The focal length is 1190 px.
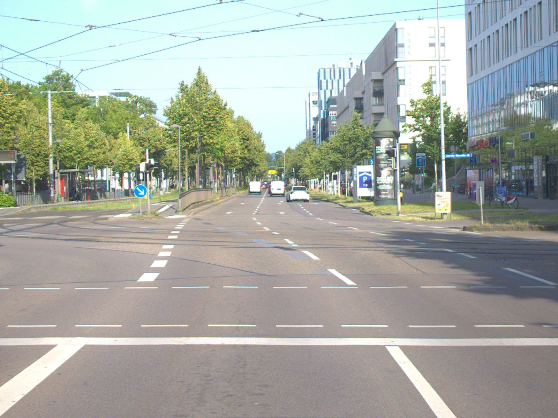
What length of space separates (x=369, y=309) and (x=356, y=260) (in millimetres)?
8068

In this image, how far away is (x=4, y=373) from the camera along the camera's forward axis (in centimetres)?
974

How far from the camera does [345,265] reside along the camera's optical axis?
2138 cm

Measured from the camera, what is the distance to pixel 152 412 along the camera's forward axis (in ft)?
26.7

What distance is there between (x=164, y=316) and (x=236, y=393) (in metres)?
5.28

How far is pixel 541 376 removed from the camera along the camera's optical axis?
31.8 ft

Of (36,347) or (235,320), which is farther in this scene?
(235,320)

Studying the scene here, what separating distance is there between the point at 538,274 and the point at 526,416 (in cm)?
1180

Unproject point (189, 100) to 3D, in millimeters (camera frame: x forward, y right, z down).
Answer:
(74074, -5533, -6706)

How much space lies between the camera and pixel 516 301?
50.5 ft

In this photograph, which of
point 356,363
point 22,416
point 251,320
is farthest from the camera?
point 251,320

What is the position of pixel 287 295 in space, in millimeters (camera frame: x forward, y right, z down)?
(16217, 116, 1171)

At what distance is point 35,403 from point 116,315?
18.4ft

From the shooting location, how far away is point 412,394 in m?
8.85

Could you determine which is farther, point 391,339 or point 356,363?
point 391,339

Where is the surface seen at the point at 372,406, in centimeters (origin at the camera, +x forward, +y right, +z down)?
(835, 65, 137)

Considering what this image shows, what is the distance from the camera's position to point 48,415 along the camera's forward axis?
7.93 m

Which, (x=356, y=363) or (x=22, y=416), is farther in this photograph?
(x=356, y=363)

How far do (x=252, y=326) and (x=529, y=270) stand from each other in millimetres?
8511

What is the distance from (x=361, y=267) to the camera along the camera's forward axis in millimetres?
20844

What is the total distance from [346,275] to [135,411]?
37.0 ft

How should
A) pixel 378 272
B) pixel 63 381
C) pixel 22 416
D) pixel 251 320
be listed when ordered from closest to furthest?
pixel 22 416 → pixel 63 381 → pixel 251 320 → pixel 378 272

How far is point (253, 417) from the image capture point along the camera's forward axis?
788 cm
